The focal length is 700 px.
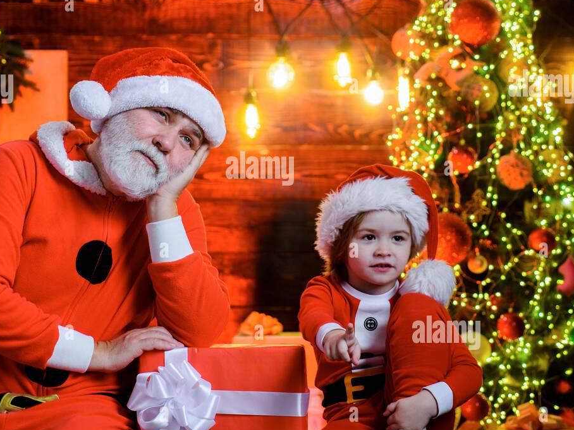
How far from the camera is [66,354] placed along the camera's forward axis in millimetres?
1516

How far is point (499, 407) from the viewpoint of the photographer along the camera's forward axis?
3.14 metres

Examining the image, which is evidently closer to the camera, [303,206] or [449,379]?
[449,379]

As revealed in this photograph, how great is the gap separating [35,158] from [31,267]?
26 centimetres

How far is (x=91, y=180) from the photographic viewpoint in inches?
64.5

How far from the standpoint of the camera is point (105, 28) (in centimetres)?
406

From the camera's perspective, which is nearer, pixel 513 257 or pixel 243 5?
pixel 513 257

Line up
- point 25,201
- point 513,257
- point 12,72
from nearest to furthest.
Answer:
point 25,201 < point 513,257 < point 12,72

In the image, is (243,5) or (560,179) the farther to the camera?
(243,5)

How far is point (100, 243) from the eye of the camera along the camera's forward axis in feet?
5.42

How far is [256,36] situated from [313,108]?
543 mm

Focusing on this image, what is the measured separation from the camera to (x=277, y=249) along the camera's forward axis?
413 centimetres

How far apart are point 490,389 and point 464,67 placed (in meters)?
1.41

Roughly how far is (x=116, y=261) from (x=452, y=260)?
175 cm

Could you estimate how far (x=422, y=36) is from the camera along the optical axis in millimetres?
3380

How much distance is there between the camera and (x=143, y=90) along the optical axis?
5.41 feet

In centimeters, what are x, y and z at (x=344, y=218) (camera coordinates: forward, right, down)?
(191, 15, 1)

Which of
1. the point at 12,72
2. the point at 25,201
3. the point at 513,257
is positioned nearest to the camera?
the point at 25,201

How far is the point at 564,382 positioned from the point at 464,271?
2.16 feet

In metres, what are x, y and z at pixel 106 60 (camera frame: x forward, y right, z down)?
(1.76, -0.46, -0.39)

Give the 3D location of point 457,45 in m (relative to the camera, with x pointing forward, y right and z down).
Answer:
(3.20, 0.77, -0.77)

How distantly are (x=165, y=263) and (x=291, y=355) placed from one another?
1.13 feet

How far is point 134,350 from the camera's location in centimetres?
157
